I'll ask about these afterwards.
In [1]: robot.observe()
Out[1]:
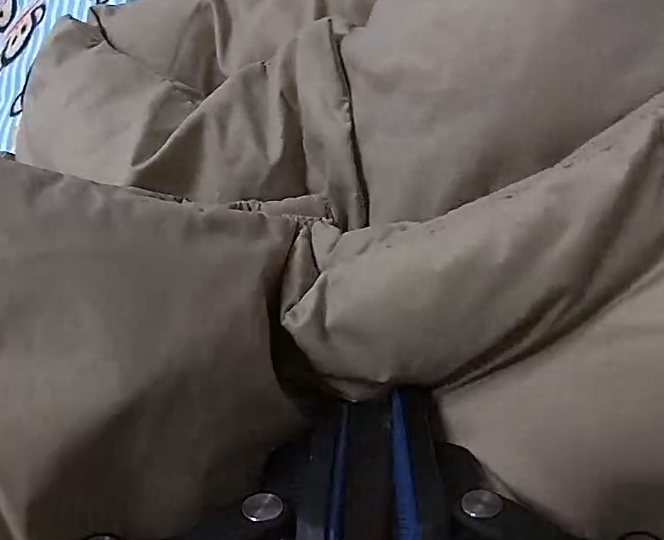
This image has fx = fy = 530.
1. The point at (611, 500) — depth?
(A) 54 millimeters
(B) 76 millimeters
(B)
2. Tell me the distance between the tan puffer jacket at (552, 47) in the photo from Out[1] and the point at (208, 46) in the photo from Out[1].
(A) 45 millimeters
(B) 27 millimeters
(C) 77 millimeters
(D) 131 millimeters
(D)
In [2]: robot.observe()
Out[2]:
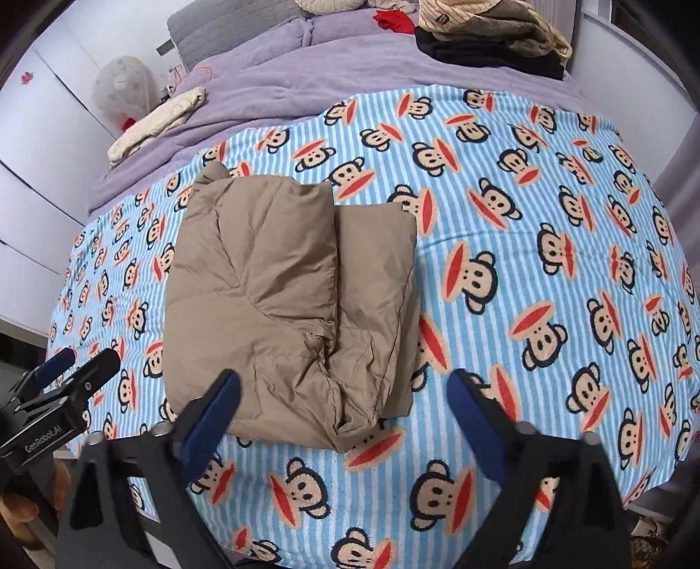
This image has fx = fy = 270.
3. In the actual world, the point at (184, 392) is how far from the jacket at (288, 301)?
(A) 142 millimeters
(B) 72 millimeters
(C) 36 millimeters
(A)
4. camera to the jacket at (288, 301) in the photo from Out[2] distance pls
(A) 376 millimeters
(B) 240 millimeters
(B)
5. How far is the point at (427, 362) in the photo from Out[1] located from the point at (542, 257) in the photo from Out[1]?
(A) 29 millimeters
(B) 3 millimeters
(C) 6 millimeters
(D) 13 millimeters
(A)
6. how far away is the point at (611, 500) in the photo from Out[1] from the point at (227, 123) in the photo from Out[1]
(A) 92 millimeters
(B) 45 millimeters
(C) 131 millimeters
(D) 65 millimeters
(C)
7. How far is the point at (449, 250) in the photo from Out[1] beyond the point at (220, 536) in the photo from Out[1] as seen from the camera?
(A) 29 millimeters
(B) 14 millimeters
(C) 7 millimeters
(A)
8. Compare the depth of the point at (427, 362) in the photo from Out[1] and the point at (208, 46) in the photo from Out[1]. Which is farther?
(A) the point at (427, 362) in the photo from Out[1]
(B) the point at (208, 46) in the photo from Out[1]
(B)
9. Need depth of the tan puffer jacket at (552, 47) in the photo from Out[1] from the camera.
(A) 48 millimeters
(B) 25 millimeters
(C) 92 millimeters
(C)
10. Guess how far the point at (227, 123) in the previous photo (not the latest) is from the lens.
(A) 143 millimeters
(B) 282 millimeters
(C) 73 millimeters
(A)
